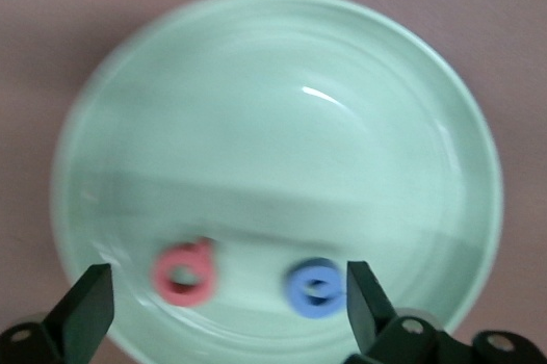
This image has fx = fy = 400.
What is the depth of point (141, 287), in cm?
20.3
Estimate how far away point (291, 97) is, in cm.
19.0
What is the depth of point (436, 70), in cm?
17.0
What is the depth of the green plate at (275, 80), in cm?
19.1
